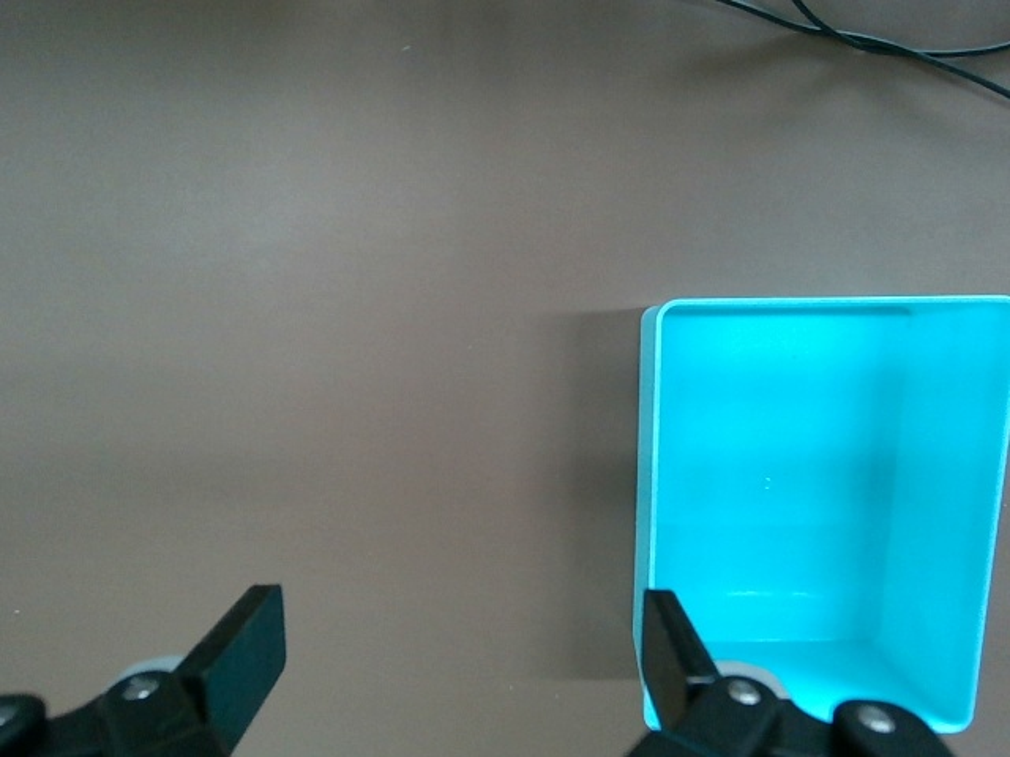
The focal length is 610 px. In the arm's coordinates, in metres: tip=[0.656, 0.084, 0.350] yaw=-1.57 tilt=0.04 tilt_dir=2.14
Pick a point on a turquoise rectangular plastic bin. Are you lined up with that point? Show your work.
Turquoise rectangular plastic bin: pixel (822, 442)
Spot straight below the gripper: (505, 395)
Error right in the picture ~ 0.268 m
Error up in the picture ~ -0.043 m
Picture right, in the arm's axes = (cos(yaw), sin(yaw)) = (cos(-1.57), sin(-1.57)) = (0.001, -1.000)
Picture up, in the arm's axes = (-sin(yaw), cos(yaw)) = (1.000, 0.001)
Move = error right * picture right + error up * picture up = 0.268 * (0.001, -1.000) + (-0.043) * (1.000, 0.001) = (-0.043, -0.268) m
Target = tip + move = (0.656, 0.084) + (-0.043, -0.268) = (0.613, -0.184) m
Distance to move = sqrt((-0.043)**2 + (-0.268)**2) = 0.271 m
Lined up (within 0.02 m)? 0.271 >= 0.02, so no
